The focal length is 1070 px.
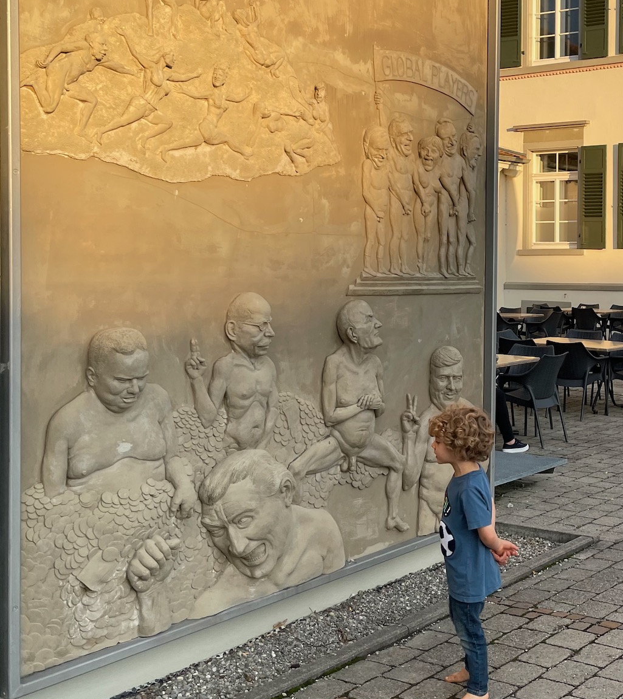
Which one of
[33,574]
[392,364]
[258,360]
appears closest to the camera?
[33,574]

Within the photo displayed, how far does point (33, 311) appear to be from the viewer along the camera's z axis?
379 centimetres

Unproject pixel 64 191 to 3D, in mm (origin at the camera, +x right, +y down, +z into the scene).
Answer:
(-903, -578, 3869)

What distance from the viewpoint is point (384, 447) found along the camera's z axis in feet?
18.2

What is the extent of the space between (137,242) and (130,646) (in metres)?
1.57

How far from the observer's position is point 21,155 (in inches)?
146

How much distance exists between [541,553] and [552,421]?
575cm

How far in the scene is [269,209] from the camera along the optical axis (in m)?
4.76

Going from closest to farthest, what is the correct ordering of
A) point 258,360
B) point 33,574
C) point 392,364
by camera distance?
point 33,574
point 258,360
point 392,364

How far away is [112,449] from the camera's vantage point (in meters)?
4.07

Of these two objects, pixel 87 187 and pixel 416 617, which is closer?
pixel 87 187

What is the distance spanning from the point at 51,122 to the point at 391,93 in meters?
2.19

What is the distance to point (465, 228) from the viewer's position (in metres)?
6.09

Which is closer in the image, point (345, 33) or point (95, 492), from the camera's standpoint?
point (95, 492)

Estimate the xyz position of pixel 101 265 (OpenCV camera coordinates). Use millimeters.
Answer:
(-792, -317, 4012)

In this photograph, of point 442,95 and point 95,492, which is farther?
point 442,95

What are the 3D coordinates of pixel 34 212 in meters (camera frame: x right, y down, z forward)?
(-0.99, -0.49, 3.77)

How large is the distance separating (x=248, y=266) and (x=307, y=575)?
58.9 inches

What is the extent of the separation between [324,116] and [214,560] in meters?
2.10

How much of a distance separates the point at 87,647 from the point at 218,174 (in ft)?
6.42

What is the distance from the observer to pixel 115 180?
4.04 meters

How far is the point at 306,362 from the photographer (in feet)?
16.5

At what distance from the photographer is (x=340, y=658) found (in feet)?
15.4
